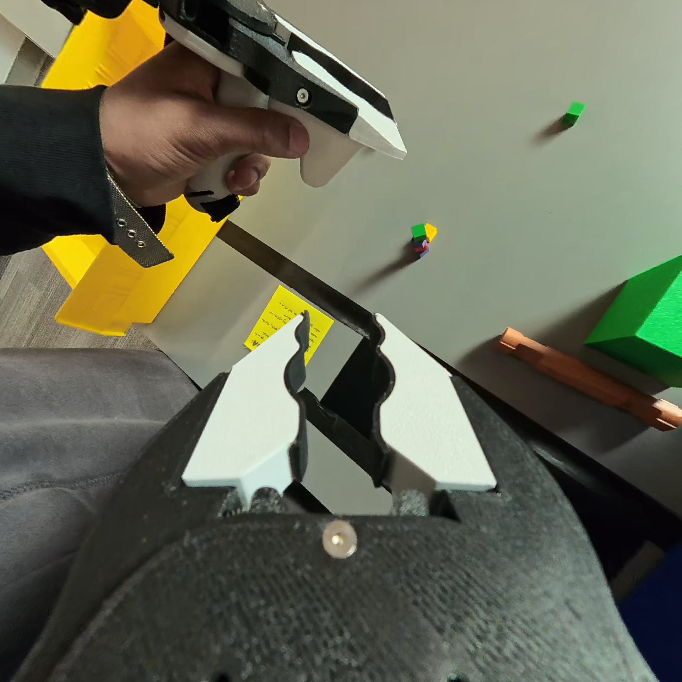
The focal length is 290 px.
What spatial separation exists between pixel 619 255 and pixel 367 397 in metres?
0.23

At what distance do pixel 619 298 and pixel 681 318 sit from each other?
0.06 m

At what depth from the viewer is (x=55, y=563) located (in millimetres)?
162

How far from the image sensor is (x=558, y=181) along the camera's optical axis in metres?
0.24

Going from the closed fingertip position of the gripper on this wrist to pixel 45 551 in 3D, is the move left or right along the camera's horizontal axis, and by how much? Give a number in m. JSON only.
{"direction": "left", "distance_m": 0.167}

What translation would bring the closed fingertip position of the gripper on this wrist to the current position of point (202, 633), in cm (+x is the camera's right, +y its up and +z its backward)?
(-1.9, -5.5, 11.3)

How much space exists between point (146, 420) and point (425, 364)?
28.1cm

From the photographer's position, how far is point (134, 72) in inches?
5.76

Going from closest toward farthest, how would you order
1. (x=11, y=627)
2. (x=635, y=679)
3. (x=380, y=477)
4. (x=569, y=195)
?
(x=635, y=679) < (x=380, y=477) < (x=11, y=627) < (x=569, y=195)

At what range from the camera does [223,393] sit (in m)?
0.09

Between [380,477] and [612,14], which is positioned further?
[612,14]

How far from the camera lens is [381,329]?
0.388 ft

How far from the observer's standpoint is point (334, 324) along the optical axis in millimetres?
292

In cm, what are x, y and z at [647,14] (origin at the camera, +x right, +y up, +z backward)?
(25.0, 26.6, -23.3)

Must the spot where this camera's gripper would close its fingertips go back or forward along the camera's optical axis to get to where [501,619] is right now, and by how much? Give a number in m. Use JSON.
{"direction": "back", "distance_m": 0.111}

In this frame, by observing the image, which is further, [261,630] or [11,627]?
[11,627]

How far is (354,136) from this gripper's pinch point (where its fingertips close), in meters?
0.11

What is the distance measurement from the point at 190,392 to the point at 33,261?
7.056 feet

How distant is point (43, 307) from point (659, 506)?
2.36 meters

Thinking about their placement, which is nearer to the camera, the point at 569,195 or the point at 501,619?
the point at 501,619

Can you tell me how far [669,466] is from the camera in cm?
20.4

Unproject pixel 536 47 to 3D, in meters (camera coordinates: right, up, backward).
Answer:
(0.175, 0.263, -0.257)

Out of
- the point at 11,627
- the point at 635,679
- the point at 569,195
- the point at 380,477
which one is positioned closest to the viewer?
the point at 635,679

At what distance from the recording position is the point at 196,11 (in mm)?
121

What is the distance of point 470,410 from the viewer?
0.08 m

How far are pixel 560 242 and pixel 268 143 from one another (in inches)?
9.36

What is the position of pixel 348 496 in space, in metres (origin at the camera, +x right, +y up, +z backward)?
(0.007, -0.147, -0.271)
